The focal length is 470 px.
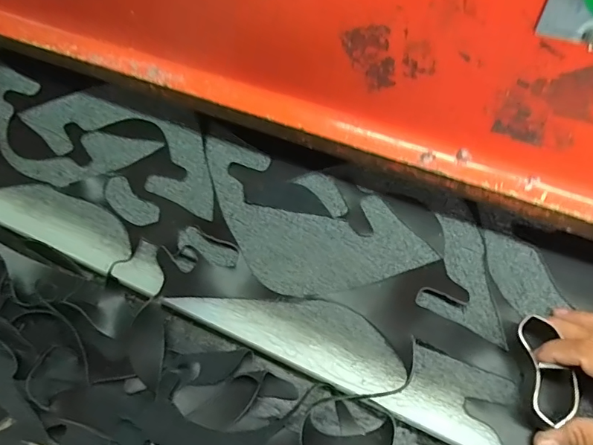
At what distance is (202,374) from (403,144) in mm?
269

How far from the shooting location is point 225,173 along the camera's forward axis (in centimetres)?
47.7

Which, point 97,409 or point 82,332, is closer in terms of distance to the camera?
point 97,409

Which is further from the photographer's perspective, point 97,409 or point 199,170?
point 199,170

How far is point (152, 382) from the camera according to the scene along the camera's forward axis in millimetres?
410

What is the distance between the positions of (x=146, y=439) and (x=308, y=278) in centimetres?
19.1

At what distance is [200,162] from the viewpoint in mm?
485

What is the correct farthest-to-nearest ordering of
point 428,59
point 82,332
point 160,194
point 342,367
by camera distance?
point 160,194 > point 82,332 > point 342,367 > point 428,59

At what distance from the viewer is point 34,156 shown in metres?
0.504

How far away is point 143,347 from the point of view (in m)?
0.415

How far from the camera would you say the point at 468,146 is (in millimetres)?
366

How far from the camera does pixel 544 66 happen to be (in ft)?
0.916

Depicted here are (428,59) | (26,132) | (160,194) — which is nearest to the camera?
(428,59)

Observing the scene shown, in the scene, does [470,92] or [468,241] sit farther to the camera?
[468,241]

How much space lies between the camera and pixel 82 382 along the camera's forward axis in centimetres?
41.1

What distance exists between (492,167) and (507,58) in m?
0.102

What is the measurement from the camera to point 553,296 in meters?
0.386

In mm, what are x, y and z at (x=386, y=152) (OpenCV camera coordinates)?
(75, -58, 386)

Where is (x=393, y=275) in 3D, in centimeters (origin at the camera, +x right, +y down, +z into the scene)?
(8.7, 4.8, 41.1)

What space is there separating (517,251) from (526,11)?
8.65 inches

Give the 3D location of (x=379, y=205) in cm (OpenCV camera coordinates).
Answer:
(7.9, -1.6, 44.3)

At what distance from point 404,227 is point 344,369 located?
141mm

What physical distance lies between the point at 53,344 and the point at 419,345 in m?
0.334
